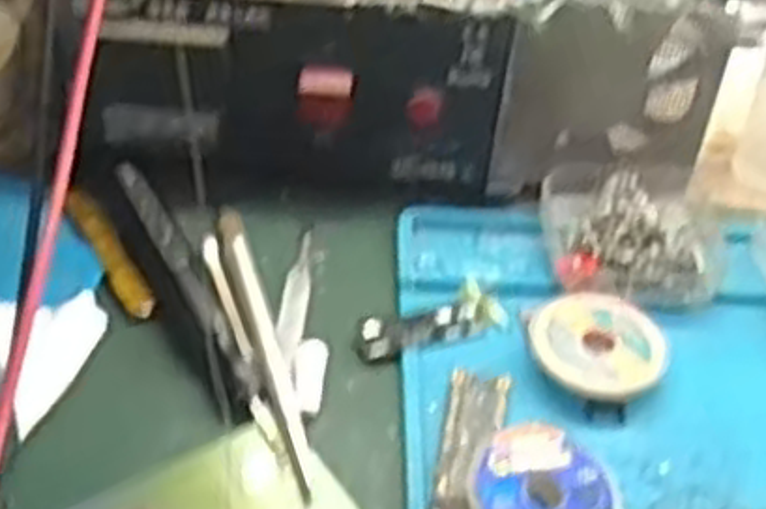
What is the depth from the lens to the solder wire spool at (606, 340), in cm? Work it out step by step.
Edges: (527, 345), (667, 345)
Physical size parallel to the image plane ≈ 4.7 cm
Size in pixels = 667 − 527 = 140 px
Focal length ≈ 1240 px
Distance from the camera = focal length × physical size ÷ size in pixels = 1240 × 4.7 ÷ 140 = 41.6 cm
